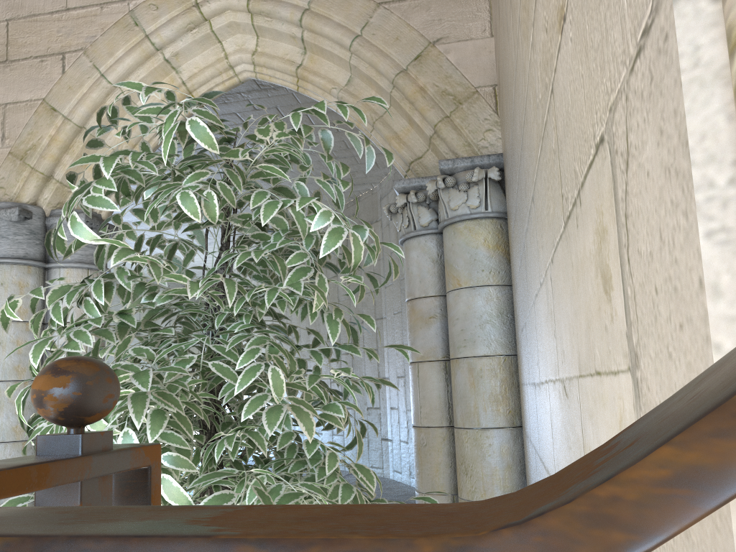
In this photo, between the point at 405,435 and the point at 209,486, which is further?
the point at 405,435

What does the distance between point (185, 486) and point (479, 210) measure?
139cm

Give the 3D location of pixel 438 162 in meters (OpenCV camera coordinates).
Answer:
(0.24, -0.49, 2.19)

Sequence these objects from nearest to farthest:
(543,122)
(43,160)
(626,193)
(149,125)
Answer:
(626,193) < (543,122) < (149,125) < (43,160)

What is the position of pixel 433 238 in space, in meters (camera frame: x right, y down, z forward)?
(0.24, -0.24, 2.32)

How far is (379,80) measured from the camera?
94.8 inches

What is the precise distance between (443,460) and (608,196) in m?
1.96

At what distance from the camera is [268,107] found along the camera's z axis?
5312 millimetres

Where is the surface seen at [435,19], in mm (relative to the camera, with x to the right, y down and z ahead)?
(245, -1042, 2320)

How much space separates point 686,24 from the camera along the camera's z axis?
0.71ft

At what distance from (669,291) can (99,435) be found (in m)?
0.30

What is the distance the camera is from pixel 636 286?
0.30 m

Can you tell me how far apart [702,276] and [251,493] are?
2.87ft

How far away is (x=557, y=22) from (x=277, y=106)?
5070 mm

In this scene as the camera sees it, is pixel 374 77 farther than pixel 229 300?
Yes

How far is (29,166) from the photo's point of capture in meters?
2.60

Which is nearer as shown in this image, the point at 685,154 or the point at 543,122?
the point at 685,154

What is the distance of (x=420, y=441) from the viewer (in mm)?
2277

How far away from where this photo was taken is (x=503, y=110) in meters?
1.83

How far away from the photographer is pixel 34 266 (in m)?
2.57

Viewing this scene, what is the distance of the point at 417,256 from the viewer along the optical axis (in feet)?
7.68

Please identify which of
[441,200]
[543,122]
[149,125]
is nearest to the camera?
[543,122]

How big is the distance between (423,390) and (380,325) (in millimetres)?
5019
